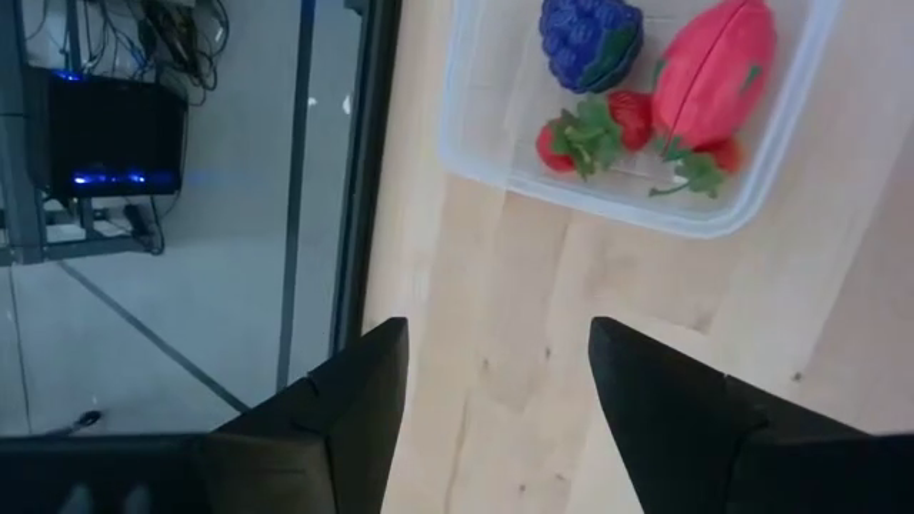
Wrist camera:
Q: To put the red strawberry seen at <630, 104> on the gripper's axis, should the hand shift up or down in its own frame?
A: Up.
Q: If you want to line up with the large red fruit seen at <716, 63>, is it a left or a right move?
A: Right.
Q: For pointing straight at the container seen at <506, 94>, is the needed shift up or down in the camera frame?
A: Up.
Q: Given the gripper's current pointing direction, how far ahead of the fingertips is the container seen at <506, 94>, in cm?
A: 21.9cm.
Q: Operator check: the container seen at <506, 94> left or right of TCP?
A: Right.
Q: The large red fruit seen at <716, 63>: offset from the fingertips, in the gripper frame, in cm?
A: 9.8cm right, 6.8cm up and 11.7cm forward.
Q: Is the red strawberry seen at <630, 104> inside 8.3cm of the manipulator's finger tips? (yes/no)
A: No.
